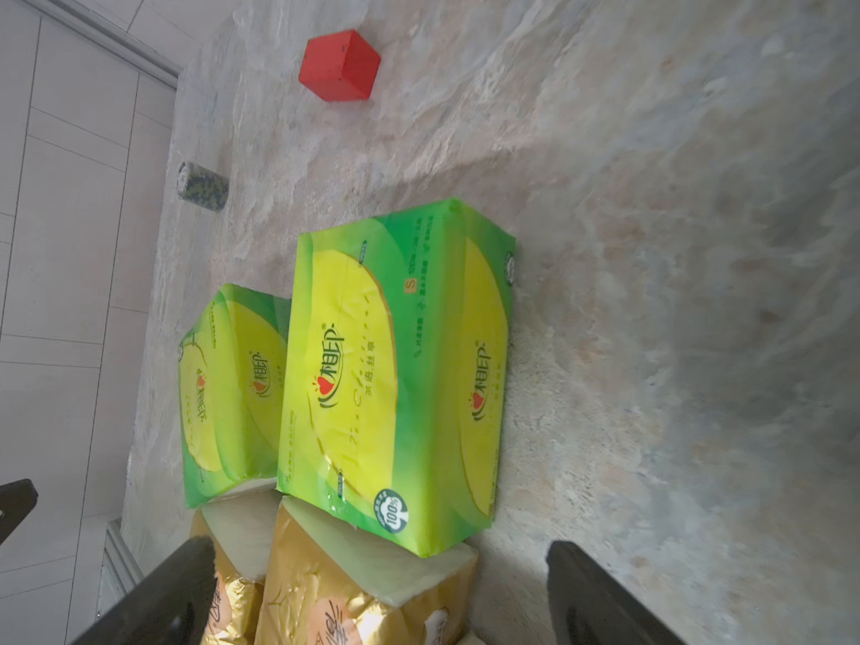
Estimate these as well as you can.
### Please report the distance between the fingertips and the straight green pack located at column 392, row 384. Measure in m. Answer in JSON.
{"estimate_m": 0.070}

